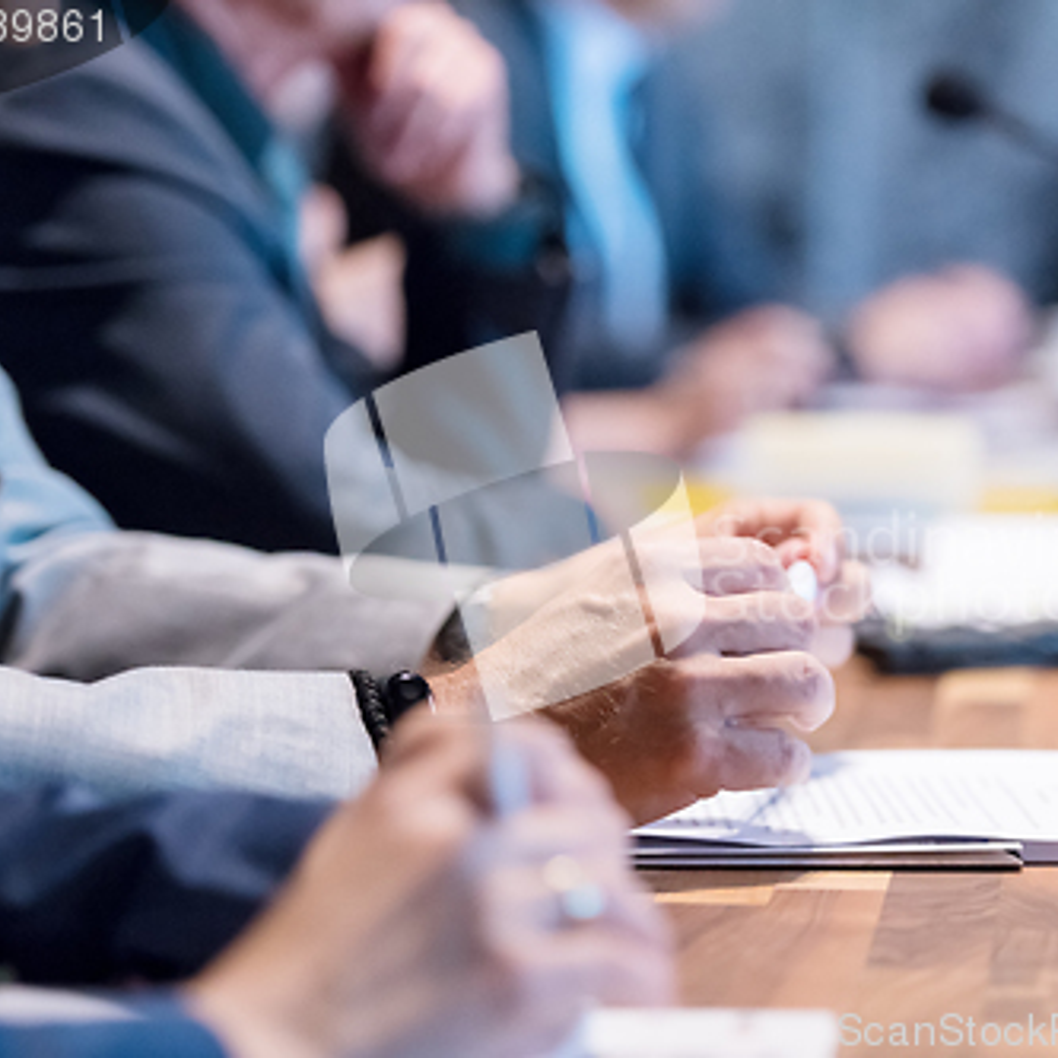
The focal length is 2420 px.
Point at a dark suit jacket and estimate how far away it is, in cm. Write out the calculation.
Position in the image: (157, 306)
Edges: (42, 84), (278, 548)
Size in pixels = sqrt((278 - 42)^2 + (548 - 84)^2) = 521 px
Real size: about 31.4 cm
Distance from the camera = focal length * real size / size in pixels = 2420 * 31.4 / 521 = 145.9 cm
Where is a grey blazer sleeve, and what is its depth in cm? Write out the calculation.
Position in the image: (201, 611)
Edges: (11, 598), (443, 624)
Size in pixels = sqrt((443 - 11)^2 + (624 - 598)^2) = 433 px
Real size: about 21.1 cm
Distance from the camera = focal length * real size / size in pixels = 2420 * 21.1 / 433 = 117.9 cm
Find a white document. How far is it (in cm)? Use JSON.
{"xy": [935, 802], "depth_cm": 104.8}
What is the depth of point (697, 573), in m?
0.993
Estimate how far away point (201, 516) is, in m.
1.477
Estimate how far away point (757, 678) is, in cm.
97.8
